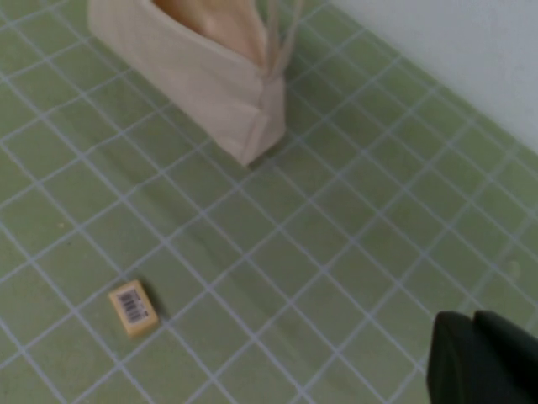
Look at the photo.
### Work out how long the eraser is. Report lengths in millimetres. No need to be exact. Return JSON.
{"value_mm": 35}

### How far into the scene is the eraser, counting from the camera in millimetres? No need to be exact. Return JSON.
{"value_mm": 344}

